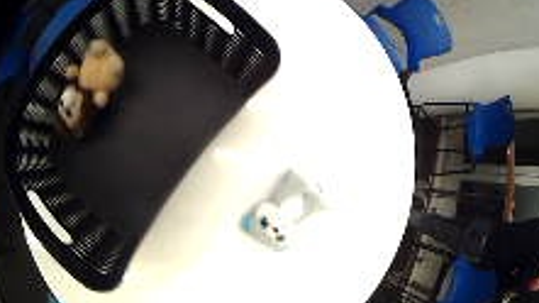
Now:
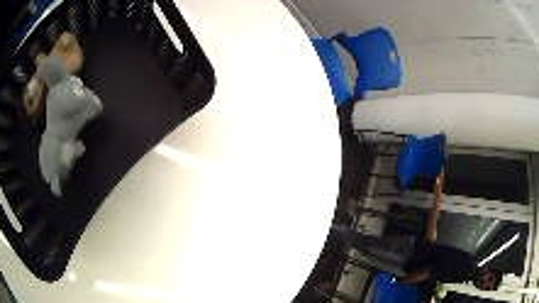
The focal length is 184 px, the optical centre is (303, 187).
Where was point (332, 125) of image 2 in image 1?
[399, 96]
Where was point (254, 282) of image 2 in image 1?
[336, 273]
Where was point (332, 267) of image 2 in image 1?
[407, 254]
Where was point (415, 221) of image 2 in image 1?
[491, 198]
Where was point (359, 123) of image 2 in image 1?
[417, 97]
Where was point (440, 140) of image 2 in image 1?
[505, 104]
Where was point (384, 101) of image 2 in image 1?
[437, 69]
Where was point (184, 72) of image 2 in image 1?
[237, 53]
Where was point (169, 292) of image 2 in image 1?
[246, 289]
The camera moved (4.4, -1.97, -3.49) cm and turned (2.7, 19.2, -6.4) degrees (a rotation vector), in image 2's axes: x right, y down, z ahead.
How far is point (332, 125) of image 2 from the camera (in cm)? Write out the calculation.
In image 1: (399, 96)
Lens distortion: too large to triangulate
Depth ~ 63.6 cm
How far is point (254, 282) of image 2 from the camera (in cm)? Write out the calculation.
In image 1: (336, 273)
Lens distortion: too large to triangulate
Depth ~ 45.5 cm
